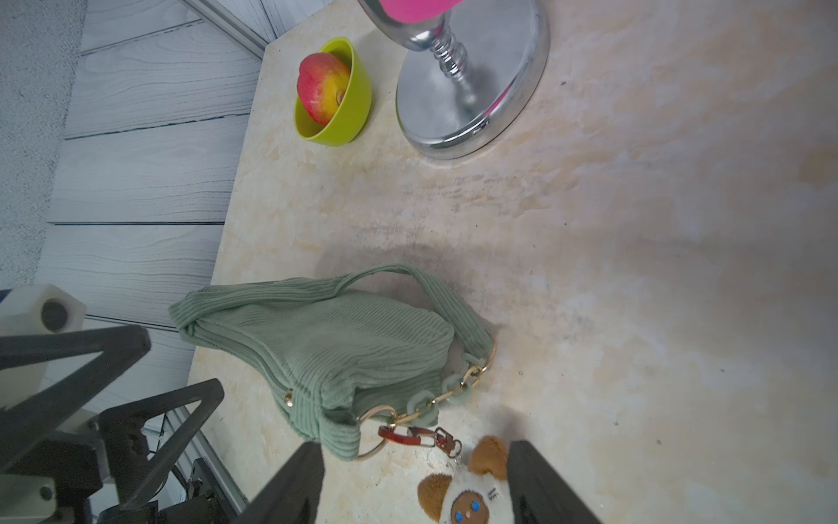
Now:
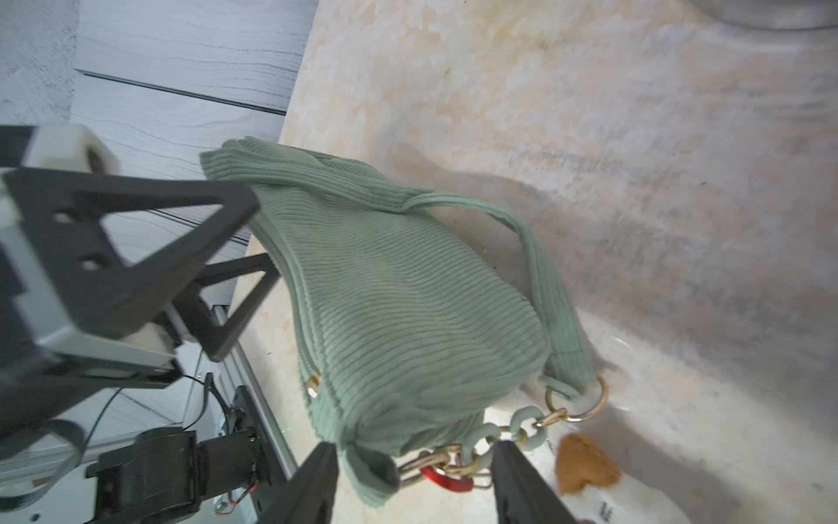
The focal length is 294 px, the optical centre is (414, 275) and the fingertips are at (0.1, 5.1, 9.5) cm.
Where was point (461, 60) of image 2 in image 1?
[328, 180]
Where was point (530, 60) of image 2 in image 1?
[359, 178]
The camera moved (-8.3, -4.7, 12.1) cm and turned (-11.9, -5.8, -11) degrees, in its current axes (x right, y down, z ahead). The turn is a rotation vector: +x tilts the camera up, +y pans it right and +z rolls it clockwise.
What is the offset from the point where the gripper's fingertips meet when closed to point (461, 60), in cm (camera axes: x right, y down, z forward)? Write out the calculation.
In image 1: (328, 180)
Lens distortion: small
Without the rotation = (328, 180) rotated by (11.9, 5.8, 11) degrees = (380, 96)
Disparity in x = 380 - 461 = -81 px
Pixels from centre = 380 - 414 = -34 px
Depth = (focal length * move right - pixels from centre * move ahead) / disparity = (294 * (-8.3) - (-34) * 12.1) / (-81) = (-2440.2 - (-411.4)) / (-81) = -2028.8 / (-81) = 25.0 cm
Right of the camera ~ 4.0 cm
Down from the camera ~ -17.0 cm
From the fingertips = (right, down, depth) - fingertips = (4.0, -17.0, 25.0) - (0.1, 5.1, 9.5) = (3.9, -22.1, 15.5) cm
Between the fingers? no
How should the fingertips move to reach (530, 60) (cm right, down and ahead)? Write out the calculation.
In image 1: (359, 178)
Lens distortion: small
Without the rotation = (359, 178) rotated by (11.9, 5.8, 11) degrees = (413, 99)
Disparity in x = 413 - 530 = -117 px
Pixels from centre = 413 - 414 = -1 px
Depth = (focal length * move right - pixels from centre * move ahead) / disparity = (294 * (-8.3) - (-1) * 12.1) / (-117) = (-2440.2 - (-12.1)) / (-117) = -2428.1 / (-117) = 20.8 cm
Right of the camera ~ 8.2 cm
Down from the camera ~ -14.2 cm
From the fingertips = (right, down, depth) - fingertips = (8.2, -14.2, 20.8) - (0.1, 5.1, 9.5) = (8.1, -19.3, 11.3) cm
Between the fingers? no
